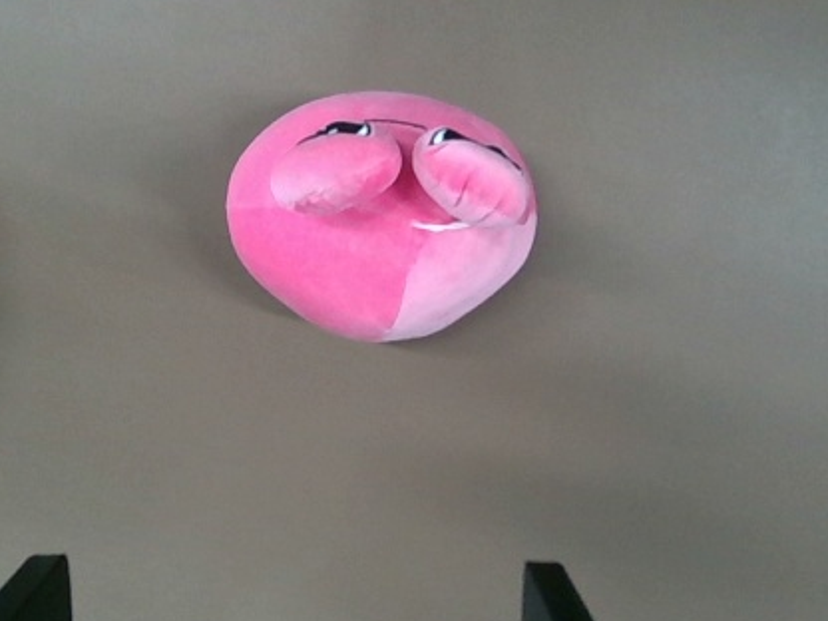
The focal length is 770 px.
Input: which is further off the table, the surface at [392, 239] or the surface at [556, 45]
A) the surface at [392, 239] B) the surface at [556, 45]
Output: A) the surface at [392, 239]
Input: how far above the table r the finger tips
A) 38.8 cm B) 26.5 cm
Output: A) 38.8 cm
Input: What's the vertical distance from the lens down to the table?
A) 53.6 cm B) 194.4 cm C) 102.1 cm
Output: A) 53.6 cm
